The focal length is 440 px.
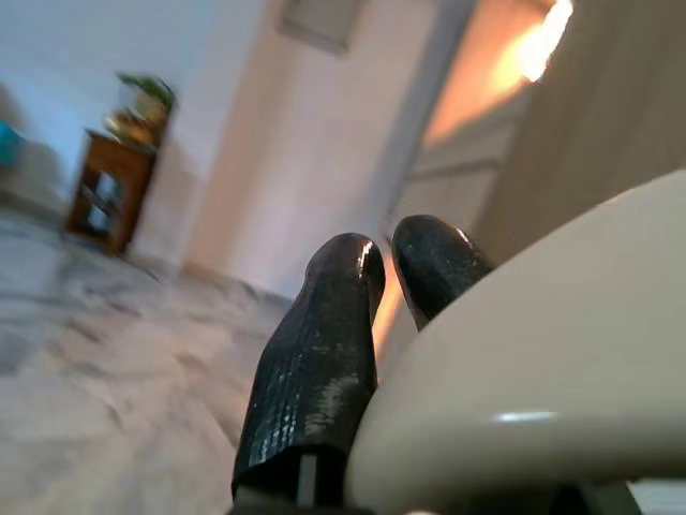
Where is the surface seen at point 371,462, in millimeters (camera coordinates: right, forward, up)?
(5, 70, -34)

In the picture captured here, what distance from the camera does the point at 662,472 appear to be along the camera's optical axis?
0.055m

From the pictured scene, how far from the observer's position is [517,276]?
77 millimetres

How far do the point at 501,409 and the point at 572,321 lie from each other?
16mm

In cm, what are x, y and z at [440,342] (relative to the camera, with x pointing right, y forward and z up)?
(1.8, 8.0, -1.7)

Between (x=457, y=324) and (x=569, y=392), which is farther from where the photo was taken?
(x=457, y=324)

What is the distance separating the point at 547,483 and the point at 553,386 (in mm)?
14

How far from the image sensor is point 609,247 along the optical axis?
0.066 metres

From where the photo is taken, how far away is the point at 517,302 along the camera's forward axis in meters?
0.072

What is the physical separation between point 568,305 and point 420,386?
0.027 metres

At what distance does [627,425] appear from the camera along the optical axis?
0.052m

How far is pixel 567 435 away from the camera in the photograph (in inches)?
2.21

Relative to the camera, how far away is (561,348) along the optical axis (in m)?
0.060

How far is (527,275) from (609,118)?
0.898 metres

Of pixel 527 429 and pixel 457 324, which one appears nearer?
pixel 527 429

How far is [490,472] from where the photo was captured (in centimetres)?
6.3

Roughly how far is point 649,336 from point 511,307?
0.021m

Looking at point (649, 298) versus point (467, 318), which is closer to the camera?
point (649, 298)

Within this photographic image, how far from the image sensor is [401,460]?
2.67 inches

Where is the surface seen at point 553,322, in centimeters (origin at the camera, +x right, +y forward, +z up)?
(3.1, 6.4, -1.0)
